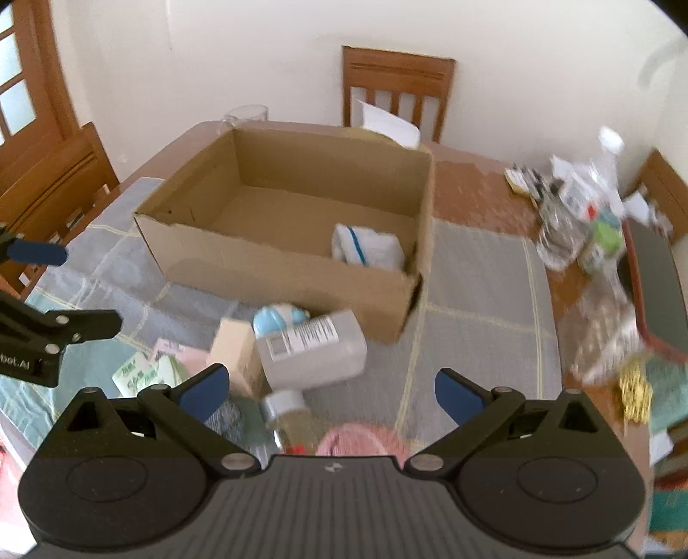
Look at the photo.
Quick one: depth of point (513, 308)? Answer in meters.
Roughly 0.332 m
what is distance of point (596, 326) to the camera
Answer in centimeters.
Roughly 26.3 cm
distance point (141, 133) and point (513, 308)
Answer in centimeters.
Roughly 176.5 cm
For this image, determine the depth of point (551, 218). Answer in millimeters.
Roughly 348 mm
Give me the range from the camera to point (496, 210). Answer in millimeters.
Roughly 456 mm
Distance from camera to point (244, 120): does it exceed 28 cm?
Yes
